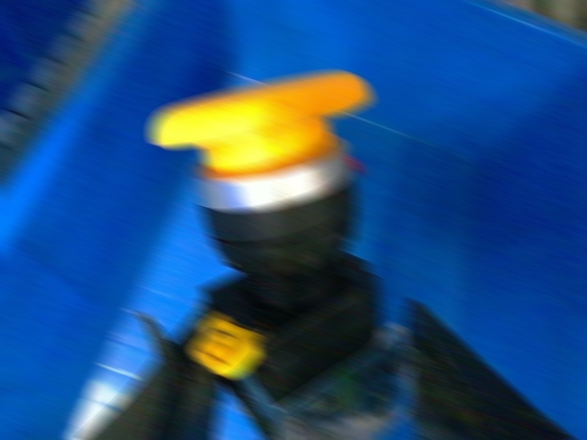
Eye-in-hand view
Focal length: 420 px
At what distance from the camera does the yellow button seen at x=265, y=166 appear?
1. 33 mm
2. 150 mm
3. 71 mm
3
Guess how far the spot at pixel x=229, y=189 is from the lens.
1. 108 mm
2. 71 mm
2
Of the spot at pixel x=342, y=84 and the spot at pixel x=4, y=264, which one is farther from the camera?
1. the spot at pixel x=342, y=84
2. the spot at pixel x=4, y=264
2
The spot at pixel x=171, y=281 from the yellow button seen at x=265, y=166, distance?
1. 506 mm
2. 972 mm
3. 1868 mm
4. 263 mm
4
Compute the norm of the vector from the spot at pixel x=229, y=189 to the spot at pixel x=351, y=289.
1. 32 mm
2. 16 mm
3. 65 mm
1
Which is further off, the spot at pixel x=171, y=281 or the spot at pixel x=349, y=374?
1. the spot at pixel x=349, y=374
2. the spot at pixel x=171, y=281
2
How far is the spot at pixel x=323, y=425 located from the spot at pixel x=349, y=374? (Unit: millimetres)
12 mm
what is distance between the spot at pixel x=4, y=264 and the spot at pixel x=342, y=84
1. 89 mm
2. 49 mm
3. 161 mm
3
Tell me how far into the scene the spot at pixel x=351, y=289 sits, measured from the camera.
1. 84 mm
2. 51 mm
1
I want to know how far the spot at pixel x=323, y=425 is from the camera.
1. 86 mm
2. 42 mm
1
